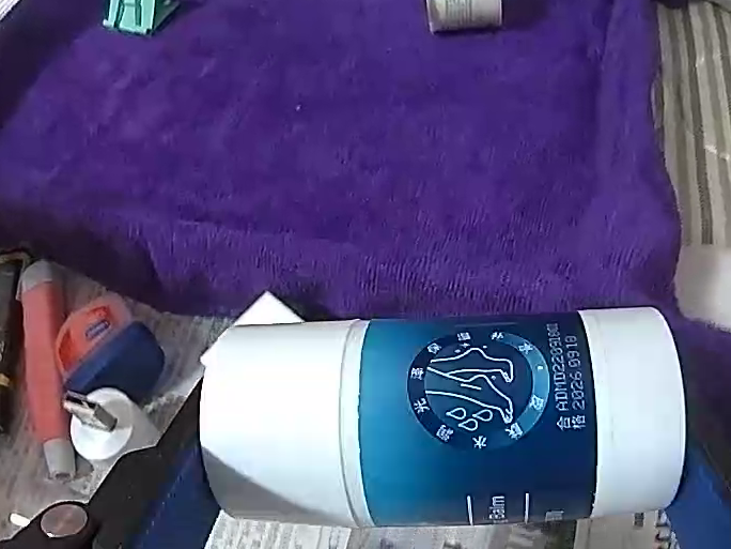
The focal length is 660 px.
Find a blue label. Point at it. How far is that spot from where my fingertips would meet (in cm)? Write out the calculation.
Where the fingertips would meet: at (451, 395), depth: about 12.9 cm
Blue label: at (476, 414), depth: about 9.0 cm
Ahead = object depth - fingertip depth = 9.0 - 12.9 = -3.9 cm
Right of the fingertips: about 0.3 cm
Down from the fingertips: about -0.8 cm
Total distance = sqrt(ahead^2 + right^2 + down^2) = sqrt((-3.9)^2 + 0.3^2 + (-0.8)^2) = 4.0 cm
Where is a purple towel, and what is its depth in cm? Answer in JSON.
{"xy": [327, 153], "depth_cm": 24.5}
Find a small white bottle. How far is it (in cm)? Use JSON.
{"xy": [535, 418], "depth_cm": 9.0}
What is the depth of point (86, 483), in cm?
17.5
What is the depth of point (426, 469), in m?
0.090
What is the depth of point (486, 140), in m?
0.241
